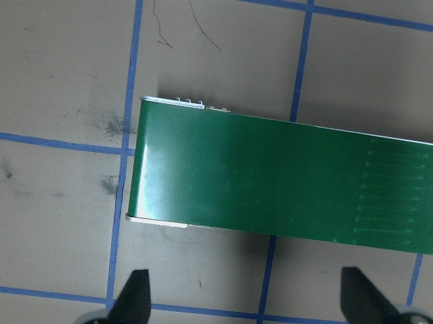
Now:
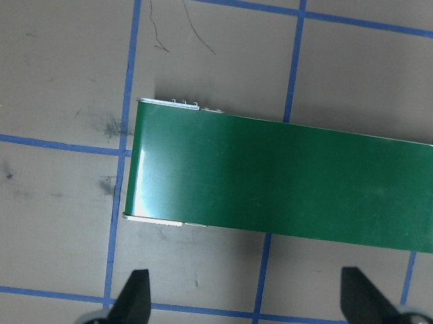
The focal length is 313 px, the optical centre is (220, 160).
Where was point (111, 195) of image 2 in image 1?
[113, 195]
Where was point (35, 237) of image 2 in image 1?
[36, 237]
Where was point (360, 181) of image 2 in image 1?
[368, 183]
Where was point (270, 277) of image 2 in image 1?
[275, 278]
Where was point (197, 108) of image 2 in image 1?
[202, 107]
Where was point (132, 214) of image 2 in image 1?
[135, 215]
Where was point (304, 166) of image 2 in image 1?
[312, 167]
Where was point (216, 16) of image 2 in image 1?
[221, 11]
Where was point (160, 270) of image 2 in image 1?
[163, 271]
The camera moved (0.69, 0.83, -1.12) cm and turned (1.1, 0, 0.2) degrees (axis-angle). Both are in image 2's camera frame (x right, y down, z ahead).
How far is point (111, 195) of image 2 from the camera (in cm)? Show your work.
Match in image 1: (113, 195)
Lens distortion: small
Corrected for the turn = (113, 195) rotated by (-1.1, 0, -0.2) degrees = (113, 201)
Shift in y = 201 - 195 = 6 px, too small to triangulate
Estimated depth ≈ 48.0 cm
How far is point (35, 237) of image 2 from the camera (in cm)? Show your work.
Match in image 1: (36, 237)
Lens distortion: small
Corrected for the turn = (36, 237) rotated by (-1.1, 0, -0.2) degrees = (35, 244)
Shift in y = 244 - 237 = 7 px, too small to triangulate
Estimated depth ≈ 48.1 cm
